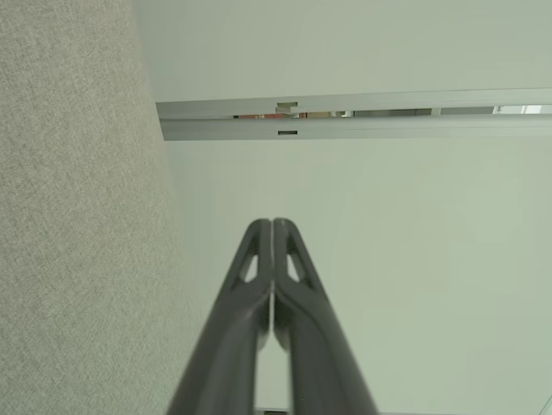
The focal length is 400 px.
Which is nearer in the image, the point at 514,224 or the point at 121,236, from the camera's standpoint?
the point at 121,236

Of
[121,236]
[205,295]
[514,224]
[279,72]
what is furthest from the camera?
[205,295]

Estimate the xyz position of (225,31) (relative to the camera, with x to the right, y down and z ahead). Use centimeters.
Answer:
(-7.9, -27.7, 61.2)

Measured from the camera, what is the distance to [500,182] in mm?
742

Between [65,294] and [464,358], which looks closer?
[65,294]

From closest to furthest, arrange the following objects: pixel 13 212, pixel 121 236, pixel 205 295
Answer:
pixel 13 212
pixel 121 236
pixel 205 295

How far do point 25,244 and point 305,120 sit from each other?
0.57m

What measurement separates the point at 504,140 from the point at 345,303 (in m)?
0.49

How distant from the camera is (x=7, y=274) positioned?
181 mm

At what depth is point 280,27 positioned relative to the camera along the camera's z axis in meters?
0.61

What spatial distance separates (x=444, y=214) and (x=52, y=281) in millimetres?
746

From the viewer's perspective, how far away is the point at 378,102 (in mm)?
672

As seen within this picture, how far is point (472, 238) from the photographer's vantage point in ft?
2.71

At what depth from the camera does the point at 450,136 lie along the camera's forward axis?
70.6 cm

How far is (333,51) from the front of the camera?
2.048 ft

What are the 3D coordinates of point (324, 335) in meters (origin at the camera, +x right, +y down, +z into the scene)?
(0.008, 0.022, 0.067)

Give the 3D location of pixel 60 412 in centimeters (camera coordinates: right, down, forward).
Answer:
(-12.3, 11.7, 21.5)

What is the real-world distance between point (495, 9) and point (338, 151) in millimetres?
320

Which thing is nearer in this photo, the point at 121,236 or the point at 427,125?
the point at 121,236

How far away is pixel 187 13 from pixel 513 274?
0.83 m

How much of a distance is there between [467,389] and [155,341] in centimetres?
105.0

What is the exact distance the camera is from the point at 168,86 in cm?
66.5

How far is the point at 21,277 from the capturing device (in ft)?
0.62
